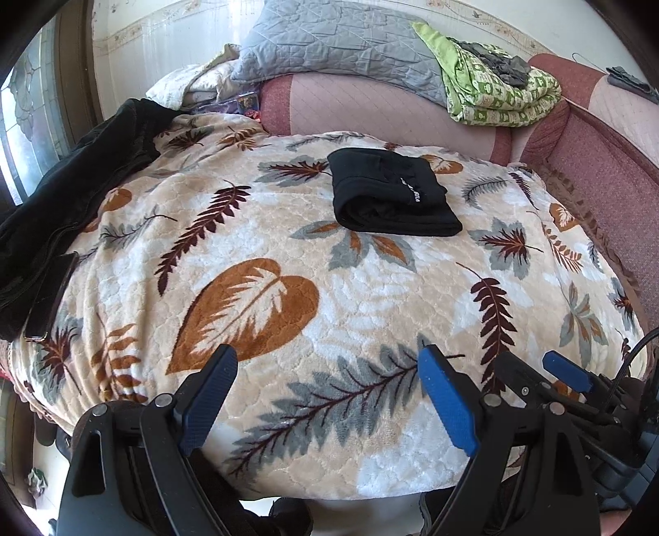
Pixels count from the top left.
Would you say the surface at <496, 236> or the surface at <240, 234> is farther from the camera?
the surface at <496, 236>
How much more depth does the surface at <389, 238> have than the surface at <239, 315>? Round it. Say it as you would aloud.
ten centimetres
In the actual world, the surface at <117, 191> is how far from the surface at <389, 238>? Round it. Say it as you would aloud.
forty-nine centimetres
